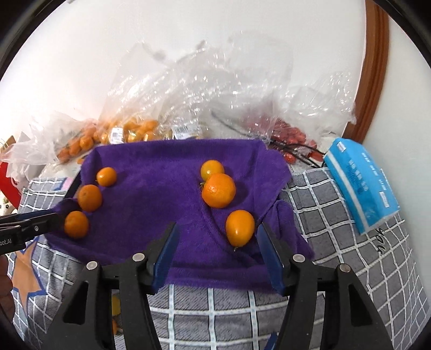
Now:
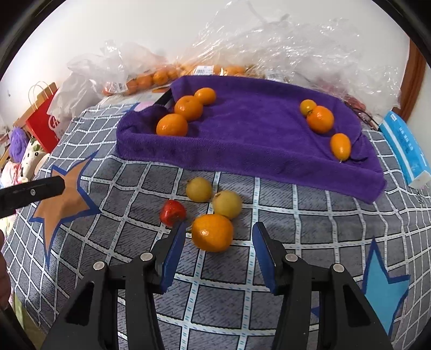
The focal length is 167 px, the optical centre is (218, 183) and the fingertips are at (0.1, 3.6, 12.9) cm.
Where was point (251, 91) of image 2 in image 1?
[156, 156]
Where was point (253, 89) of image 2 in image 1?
[158, 153]
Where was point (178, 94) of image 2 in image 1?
[86, 176]
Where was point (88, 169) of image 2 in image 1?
[35, 254]
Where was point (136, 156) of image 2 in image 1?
[60, 248]
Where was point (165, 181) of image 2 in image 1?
[78, 274]
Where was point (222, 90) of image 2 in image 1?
[127, 160]
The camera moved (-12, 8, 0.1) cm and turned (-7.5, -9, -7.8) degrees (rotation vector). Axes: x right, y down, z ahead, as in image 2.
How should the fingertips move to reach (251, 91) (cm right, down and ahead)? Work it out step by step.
In image 1: (156, 156)
Lens distortion: too large to triangulate
Estimated depth ≈ 27.3 cm
Right of the camera ≈ 6.2 cm
Down from the camera ≈ -17.2 cm
Offset = (right, down, depth) - fingertips = (6.2, -17.2, 27.3) - (0.1, 3.6, 12.9) = (6.1, -20.8, 14.4) cm
Between the fingers? no
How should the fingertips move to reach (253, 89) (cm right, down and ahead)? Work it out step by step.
In image 1: (158, 153)
Lens distortion: too large to triangulate
Estimated depth ≈ 27.1 cm
Right of the camera ≈ 6.5 cm
Down from the camera ≈ -17.6 cm
Offset = (right, down, depth) - fingertips = (6.5, -17.6, 27.1) - (0.1, 3.6, 12.9) = (6.4, -21.2, 14.2) cm
Between the fingers? no
